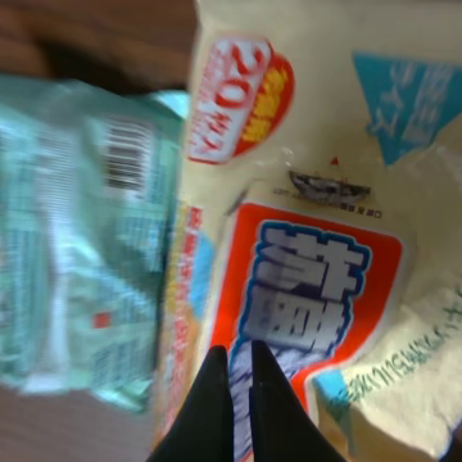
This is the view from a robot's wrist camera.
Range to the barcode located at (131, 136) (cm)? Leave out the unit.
14
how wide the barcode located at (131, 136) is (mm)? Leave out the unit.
15
